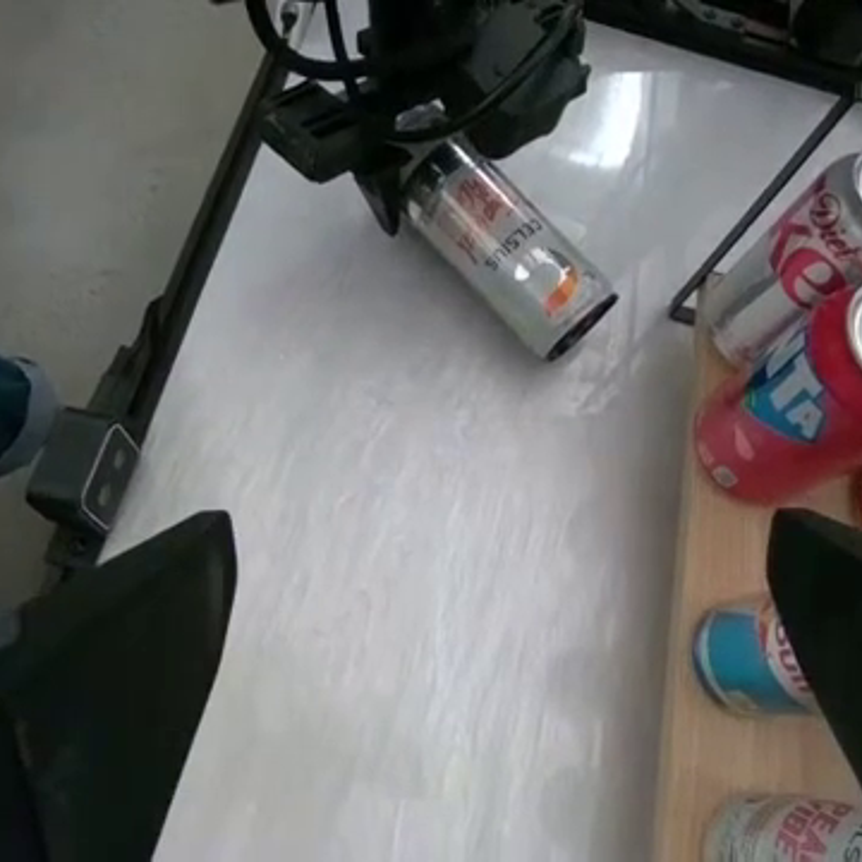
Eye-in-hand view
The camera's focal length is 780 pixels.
**Question:** If the two vertical halves of the frame changed places, would the part of the wooden board at pixel (x=729, y=753) be found to the left of the centre line? Return JSON.
**Answer:** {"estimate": "yes"}

**Question:** If this image were spun half a turn, would the gripper appear left of the white can at pixel (x=765, y=827)? Return JSON.
**Answer:** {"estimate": "no"}

**Question:** When the gripper slides sideways to push the white can at pixel (x=765, y=827), which side of the gripper leads, left or right, from the camera's view? Return JSON.
**Answer:** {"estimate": "right"}

**Question:** If this photo were flipped upside down, would the red can at pixel (x=856, y=386) appear below the white can at pixel (x=765, y=827)? Return JSON.
**Answer:** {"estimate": "yes"}

**Question:** Which side should I shove the red can at pixel (x=856, y=386) from, right or left, so it slides out of the frame across the closer side edge? Return JSON.
**Answer:** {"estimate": "left"}

